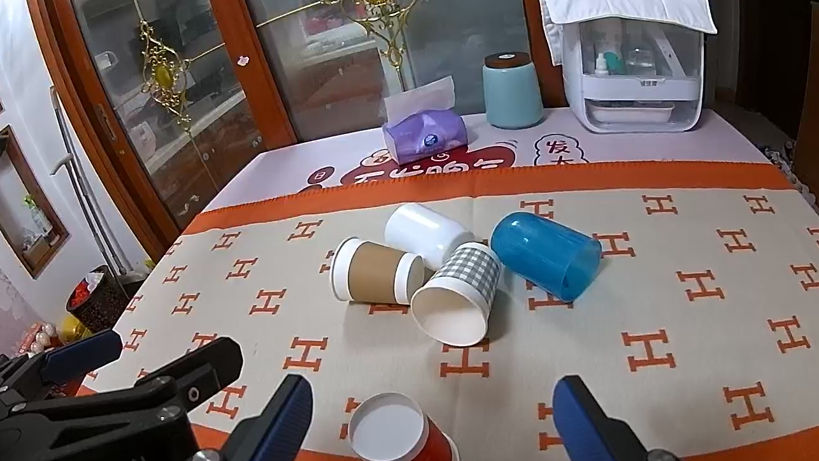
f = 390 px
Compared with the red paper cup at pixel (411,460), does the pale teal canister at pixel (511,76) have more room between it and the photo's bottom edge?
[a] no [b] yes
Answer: b
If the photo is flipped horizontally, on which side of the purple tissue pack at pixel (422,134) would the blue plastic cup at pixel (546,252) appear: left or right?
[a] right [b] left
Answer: b
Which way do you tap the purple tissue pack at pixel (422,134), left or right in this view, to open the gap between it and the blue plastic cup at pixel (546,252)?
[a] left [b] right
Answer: a
